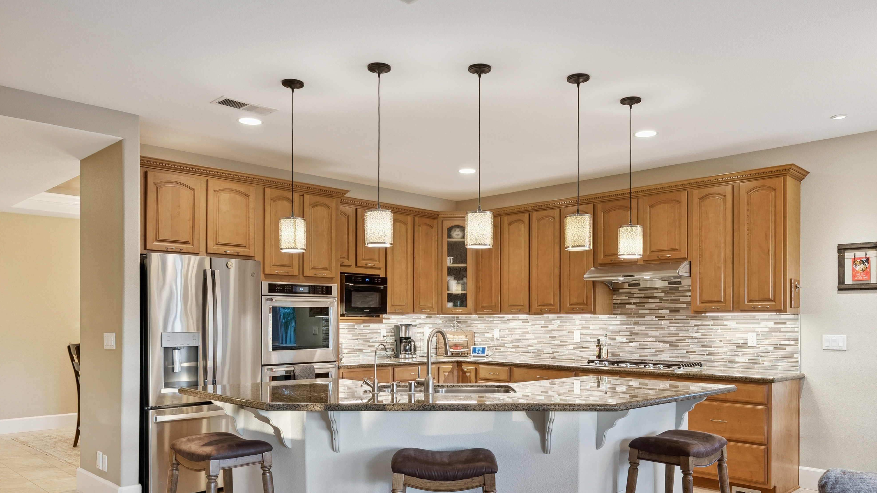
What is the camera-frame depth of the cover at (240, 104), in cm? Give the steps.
Opposite edges: (215, 99), (272, 112)
True size across the line of sight ≈ 38.1 cm
Apparent size = √((272 − 215)² + (112 − 99)²) = 58 px
Focal length ≈ 650 px
Distance = focal length × true size / apparent size = 650 × 38.1 / 58 = 427.0 cm
